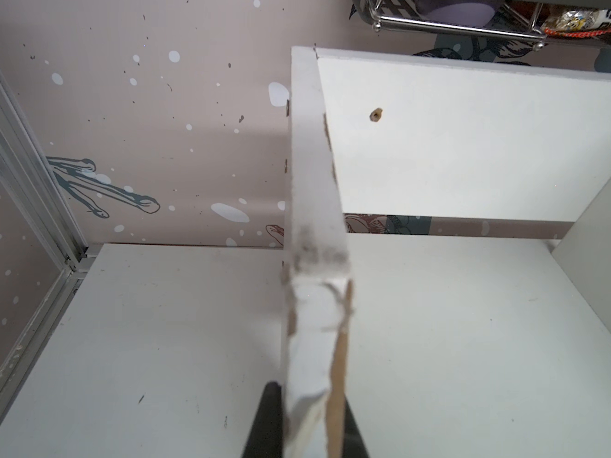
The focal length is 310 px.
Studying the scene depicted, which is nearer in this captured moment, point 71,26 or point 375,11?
point 375,11

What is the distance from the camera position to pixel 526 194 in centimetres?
17.7

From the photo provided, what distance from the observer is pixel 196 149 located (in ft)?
1.49

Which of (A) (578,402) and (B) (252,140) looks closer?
(A) (578,402)

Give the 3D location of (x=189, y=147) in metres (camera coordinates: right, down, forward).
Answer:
(-0.169, -0.111, 0.451)

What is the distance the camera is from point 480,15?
21.6 cm

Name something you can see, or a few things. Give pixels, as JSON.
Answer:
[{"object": "chipped white board", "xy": [314, 260]}]

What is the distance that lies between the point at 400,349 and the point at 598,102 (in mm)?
146

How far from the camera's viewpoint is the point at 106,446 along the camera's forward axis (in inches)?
13.07

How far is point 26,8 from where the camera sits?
334 millimetres

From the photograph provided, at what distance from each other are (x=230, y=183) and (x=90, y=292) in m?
0.25

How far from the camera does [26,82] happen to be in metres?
0.38

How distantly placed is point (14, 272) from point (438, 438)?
0.56 m

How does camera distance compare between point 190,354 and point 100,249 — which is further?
point 100,249

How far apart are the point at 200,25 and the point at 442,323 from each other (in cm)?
38.3

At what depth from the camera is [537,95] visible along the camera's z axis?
141 mm

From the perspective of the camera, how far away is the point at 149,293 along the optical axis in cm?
46.1

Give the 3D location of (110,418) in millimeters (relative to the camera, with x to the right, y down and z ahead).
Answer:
(-216, 196, 350)
